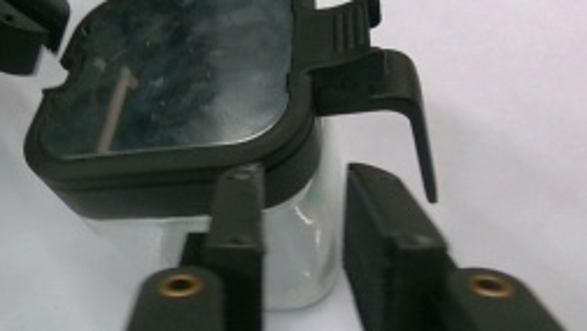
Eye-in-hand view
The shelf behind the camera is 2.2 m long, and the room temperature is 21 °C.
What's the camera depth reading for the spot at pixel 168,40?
14.1 cm
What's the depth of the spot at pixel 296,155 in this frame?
11.2 cm
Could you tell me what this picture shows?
A dark gripper is positioned close to a clear jar with a black-rimmed lid, which rests on a plain pale surface.
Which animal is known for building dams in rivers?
The beaver
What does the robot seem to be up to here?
Reaching to grasp something
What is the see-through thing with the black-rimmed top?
It is a clear jar or container with a lid.
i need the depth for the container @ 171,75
13.8 cm
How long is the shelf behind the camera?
The shelf is 2.2 m long.
